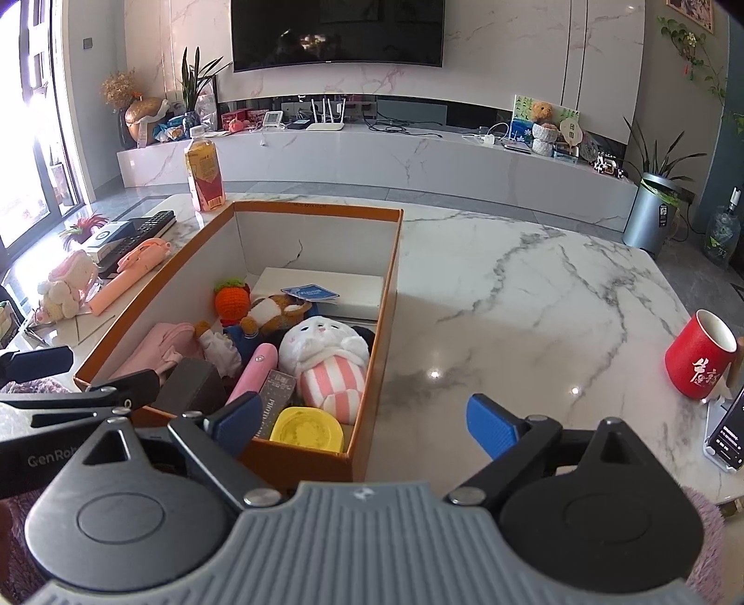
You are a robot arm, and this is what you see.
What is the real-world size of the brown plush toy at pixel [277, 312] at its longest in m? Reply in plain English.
Tip to tip, the brown plush toy at pixel [277, 312] measures about 0.072 meters.
